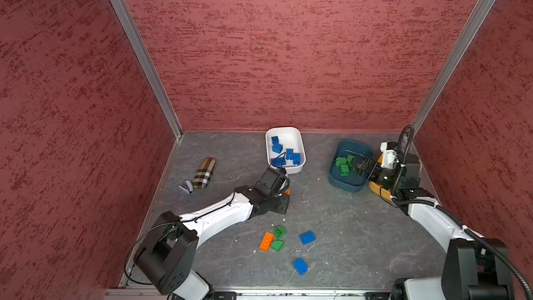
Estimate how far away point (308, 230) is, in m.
0.917
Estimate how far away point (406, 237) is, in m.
0.900
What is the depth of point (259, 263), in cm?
84.7
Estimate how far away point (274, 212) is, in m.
0.792
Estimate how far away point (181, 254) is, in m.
0.434
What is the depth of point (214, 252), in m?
0.870
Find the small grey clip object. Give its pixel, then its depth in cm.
(187, 188), 100.9 cm
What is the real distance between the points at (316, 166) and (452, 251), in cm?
68.5
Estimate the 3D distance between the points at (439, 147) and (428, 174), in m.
0.143
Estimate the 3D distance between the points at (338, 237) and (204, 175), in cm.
59.3
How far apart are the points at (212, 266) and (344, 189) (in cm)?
58.7
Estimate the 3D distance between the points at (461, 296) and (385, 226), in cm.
50.3
